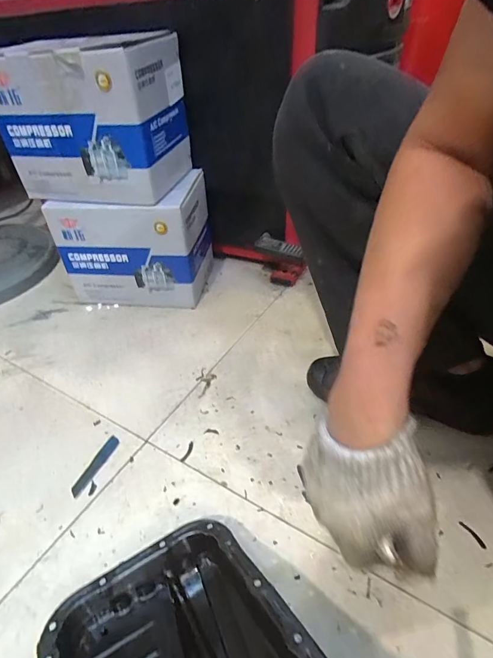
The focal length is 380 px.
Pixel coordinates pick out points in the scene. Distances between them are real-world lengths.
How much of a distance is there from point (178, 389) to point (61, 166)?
439 millimetres

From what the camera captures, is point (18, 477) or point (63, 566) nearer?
point (63, 566)

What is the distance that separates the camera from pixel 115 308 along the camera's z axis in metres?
0.823

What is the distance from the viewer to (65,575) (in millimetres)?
404

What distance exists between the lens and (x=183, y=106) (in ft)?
2.402

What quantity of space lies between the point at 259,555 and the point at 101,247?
1.994ft

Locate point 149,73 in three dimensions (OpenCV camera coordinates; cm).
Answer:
(-15.1, -38.1, 60.3)

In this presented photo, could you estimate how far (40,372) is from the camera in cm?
67.1

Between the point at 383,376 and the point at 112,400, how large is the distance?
47.8cm

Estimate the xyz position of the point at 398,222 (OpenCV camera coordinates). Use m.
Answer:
(0.117, -0.080, 0.311)

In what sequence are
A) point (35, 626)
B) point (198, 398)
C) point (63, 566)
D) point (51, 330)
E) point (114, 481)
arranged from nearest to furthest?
point (35, 626), point (63, 566), point (114, 481), point (198, 398), point (51, 330)

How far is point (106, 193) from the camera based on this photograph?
26.70 inches

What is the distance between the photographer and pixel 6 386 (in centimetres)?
64.6

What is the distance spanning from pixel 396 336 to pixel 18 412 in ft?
1.995

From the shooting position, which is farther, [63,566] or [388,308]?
[63,566]

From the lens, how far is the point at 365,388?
0.275 metres

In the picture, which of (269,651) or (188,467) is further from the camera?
(188,467)

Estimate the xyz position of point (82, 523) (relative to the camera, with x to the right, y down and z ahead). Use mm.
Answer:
(-212, 254, 452)

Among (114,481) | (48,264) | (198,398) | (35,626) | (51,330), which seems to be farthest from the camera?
(48,264)

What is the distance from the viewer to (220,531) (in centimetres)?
39.9

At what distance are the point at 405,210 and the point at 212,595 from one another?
408mm

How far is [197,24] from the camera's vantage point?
655 mm

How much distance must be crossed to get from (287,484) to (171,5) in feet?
2.556
